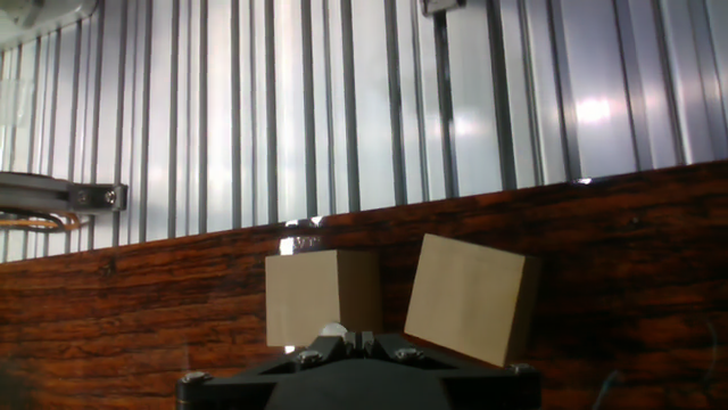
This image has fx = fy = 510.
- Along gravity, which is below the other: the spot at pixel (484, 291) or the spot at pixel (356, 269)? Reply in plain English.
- The spot at pixel (356, 269) is lower.
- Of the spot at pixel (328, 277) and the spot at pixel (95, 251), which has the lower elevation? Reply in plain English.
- The spot at pixel (95, 251) is lower.
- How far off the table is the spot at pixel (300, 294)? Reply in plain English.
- It's 5.9cm up.
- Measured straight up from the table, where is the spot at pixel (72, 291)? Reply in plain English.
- Its height is 0.0cm.
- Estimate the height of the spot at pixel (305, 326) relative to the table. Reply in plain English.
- Its height is 5.9cm.
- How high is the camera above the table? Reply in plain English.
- It's 34.2cm up.
